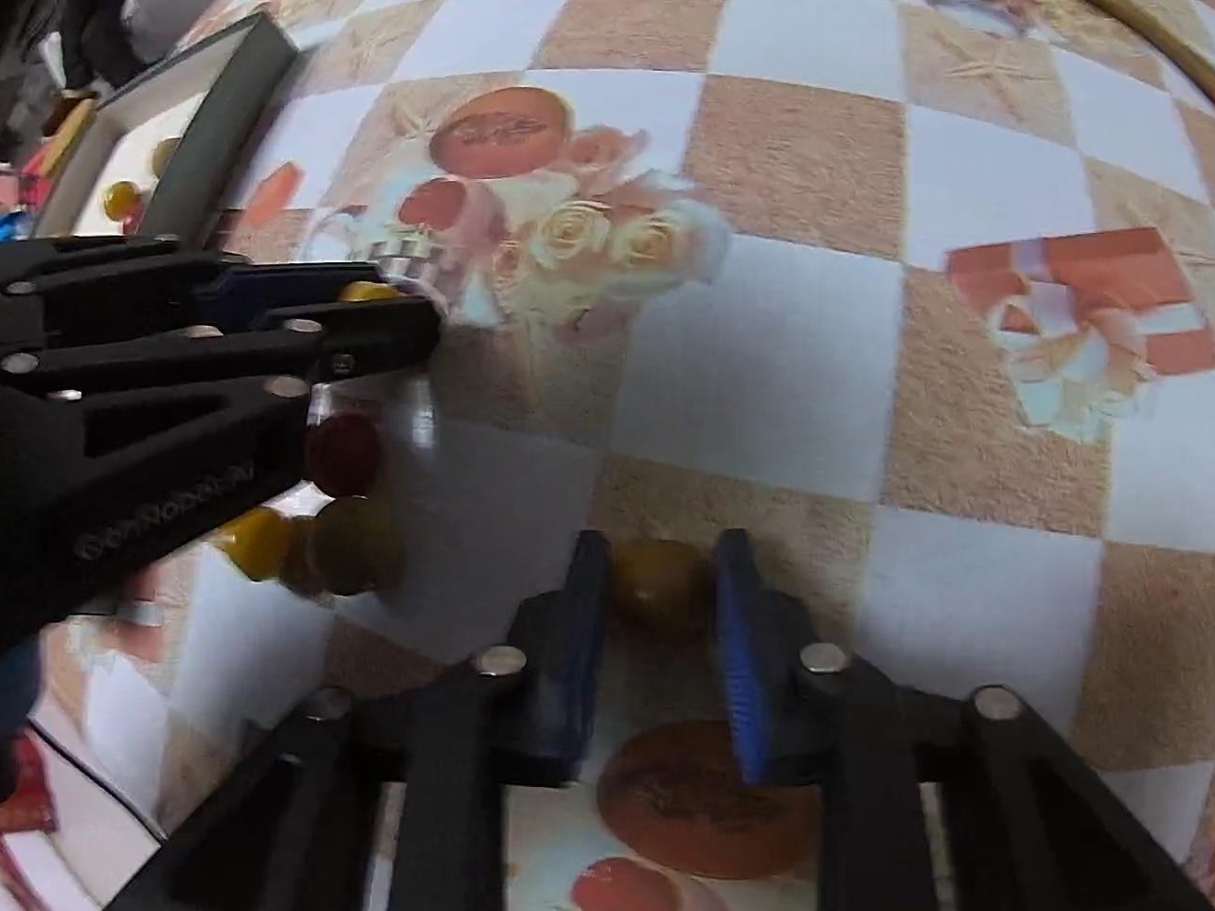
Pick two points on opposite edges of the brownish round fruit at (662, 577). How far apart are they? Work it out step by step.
Physical size ~ 2.1 cm
Edge pixels: (659, 636), (664, 540)
Size in the image = sqrt((664 - 659)**2 + (636 - 540)**2) = 96 px
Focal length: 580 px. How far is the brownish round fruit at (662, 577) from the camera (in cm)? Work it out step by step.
Depth = focal length * physical size / size in the image = 580 * 2.1 / 96 = 12.7 cm
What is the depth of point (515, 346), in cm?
15.1
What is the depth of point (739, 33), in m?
0.176
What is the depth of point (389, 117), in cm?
18.9
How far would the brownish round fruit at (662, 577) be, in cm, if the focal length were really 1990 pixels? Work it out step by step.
Depth = focal length * physical size / size in the image = 1990 * 2.1 / 96 = 43.5 cm
